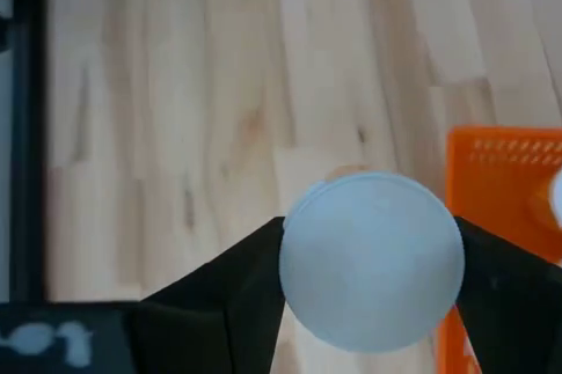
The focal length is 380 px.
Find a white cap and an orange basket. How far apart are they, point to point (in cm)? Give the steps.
White cap: pixel (373, 256), depth ≈ 9.0 cm
Orange basket: pixel (504, 160), depth ≈ 26.4 cm
Gap across the image ≈ 11.3 cm
Depth gap = 26.4 − 9.0 = 17.4 cm
Straight-line distance = √(gap across the image² + depth gap²) = √(11.3² + 17.4²) = 20.7 cm
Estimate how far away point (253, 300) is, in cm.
7.3
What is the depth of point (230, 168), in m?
0.315
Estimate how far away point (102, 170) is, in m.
0.339
